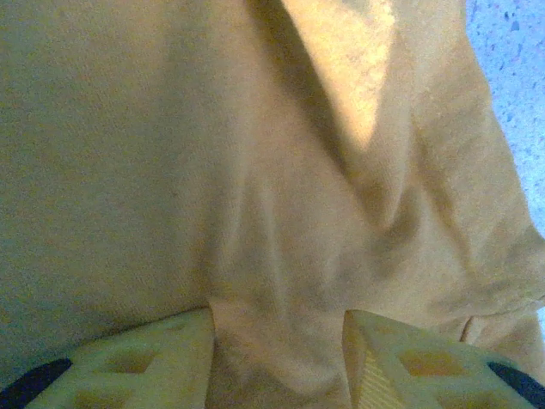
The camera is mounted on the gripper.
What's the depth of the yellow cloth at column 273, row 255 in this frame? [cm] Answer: 9.7 cm
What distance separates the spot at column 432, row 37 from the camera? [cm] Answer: 10.6 cm
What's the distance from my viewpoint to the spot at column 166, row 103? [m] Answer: 0.076 m
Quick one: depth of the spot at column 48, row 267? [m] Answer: 0.070 m
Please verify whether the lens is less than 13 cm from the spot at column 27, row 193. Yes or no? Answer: yes
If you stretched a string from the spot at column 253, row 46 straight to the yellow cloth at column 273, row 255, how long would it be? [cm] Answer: 5.6 cm
